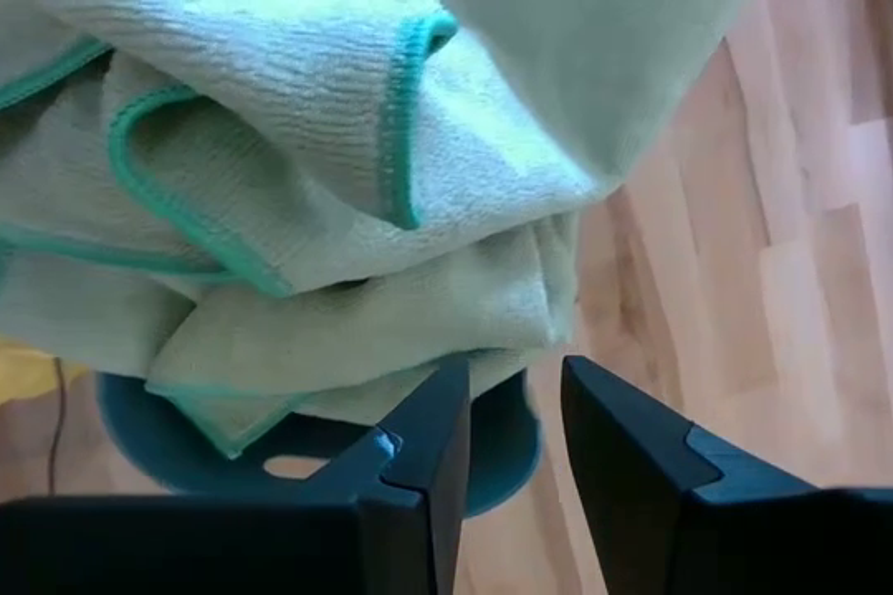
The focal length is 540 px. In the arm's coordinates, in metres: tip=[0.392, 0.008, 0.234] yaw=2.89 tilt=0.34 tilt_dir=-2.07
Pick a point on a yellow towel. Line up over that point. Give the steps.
Yellow towel: pixel (4, 372)
Where the gripper would land: (485, 337)
Offset right in the picture ≈ -0.214 m
Offset up in the picture ≈ -0.020 m
Picture right, in the arm's axes = (cos(yaw), sin(yaw)) = (cos(2.89), sin(2.89)) = (-0.969, 0.249)
Picture up, in the arm's axes = (-sin(yaw), cos(yaw)) = (-0.249, -0.969)
Move = offset right * picture right + offset up * picture up = -0.214 * (-0.969, 0.249) + (-0.020) * (-0.249, -0.969) = (0.212, -0.034) m
New position = tip + move = (0.392, 0.008) + (0.212, -0.034) = (0.604, -0.026) m
Length of the move = sqrt(0.212^2 + (-0.034)^2) = 0.215 m
Already lined up (within 0.02 m)? 0.215 >= 0.02, so no
